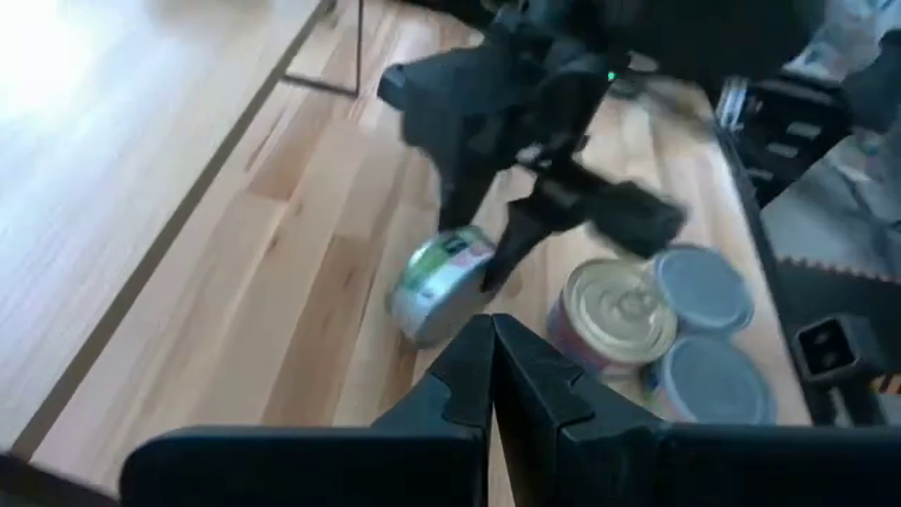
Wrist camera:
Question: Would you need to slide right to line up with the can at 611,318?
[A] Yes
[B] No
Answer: A

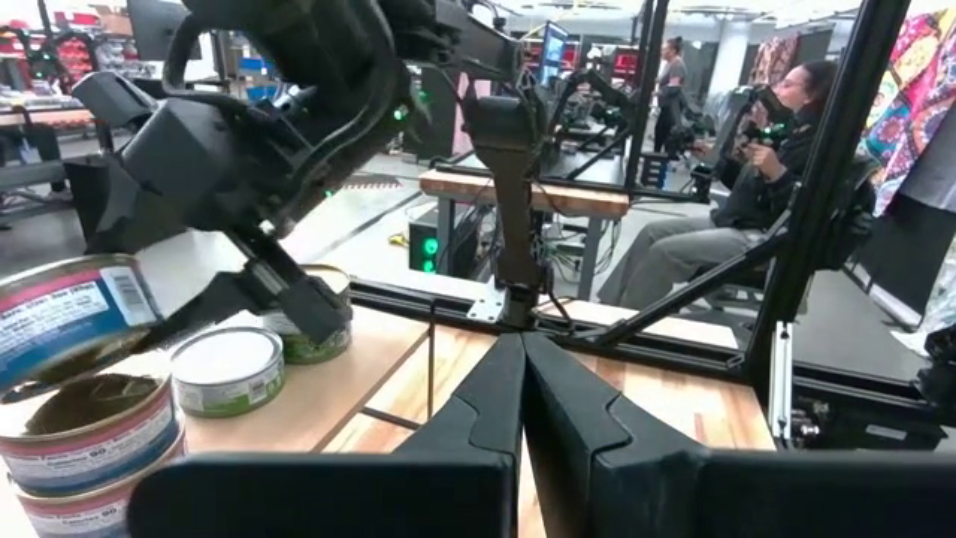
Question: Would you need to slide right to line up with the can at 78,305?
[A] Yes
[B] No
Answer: B

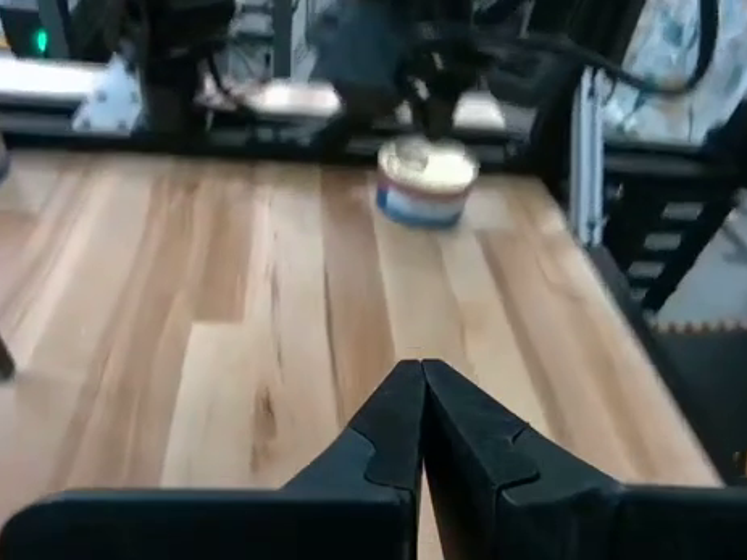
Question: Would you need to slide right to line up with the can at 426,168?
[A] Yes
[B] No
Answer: A

